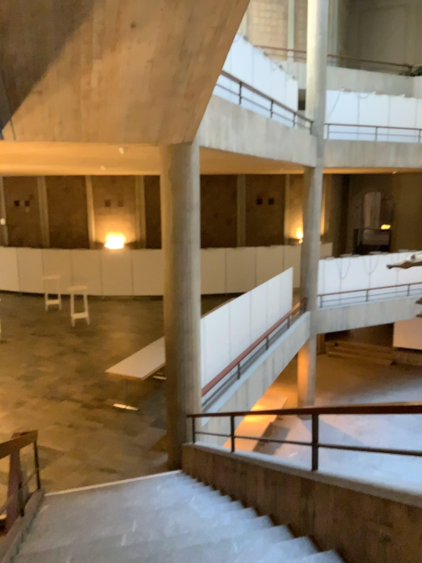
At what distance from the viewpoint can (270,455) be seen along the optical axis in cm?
391

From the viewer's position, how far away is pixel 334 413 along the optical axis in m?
2.57

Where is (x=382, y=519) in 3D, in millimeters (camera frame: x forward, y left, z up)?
(2264, -829, -1172)

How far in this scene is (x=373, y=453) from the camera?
8.71ft

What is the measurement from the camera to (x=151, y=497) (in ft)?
14.9

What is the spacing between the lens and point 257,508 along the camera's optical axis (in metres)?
3.78

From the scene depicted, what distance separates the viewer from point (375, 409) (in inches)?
92.3

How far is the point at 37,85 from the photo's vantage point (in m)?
4.73

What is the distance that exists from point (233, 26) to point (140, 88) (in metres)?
1.08

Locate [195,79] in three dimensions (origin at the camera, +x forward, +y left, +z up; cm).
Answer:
(480, 15, 200)

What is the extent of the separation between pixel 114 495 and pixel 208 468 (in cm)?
99

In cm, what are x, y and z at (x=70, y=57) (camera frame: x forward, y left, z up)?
(446, 132, 206)

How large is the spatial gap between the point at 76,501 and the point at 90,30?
14.6 ft

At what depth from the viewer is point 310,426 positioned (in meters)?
3.25

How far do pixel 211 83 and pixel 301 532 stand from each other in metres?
4.13

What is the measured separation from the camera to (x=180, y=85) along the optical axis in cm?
482
